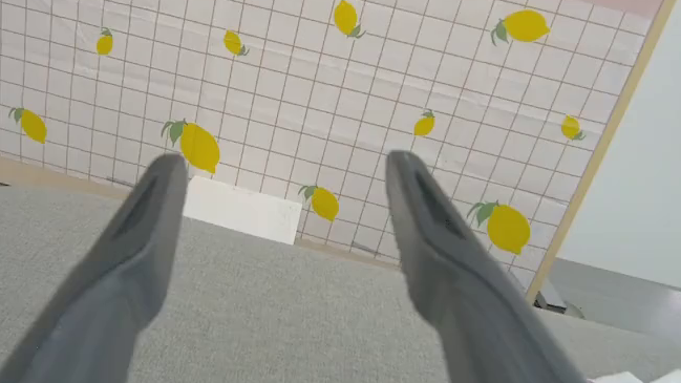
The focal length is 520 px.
I need to know which of the spot at pixel (x=142, y=238) and the spot at pixel (x=0, y=139) is farther from the camera.
The spot at pixel (x=0, y=139)

Quick check: how far is the spot at pixel (x=142, y=238) from the spot at pixel (x=601, y=122)?
954 mm

Guess how far the spot at pixel (x=423, y=361) is from the lens.
370 mm

i need the depth for the spot at pixel (x=601, y=122)
906 mm

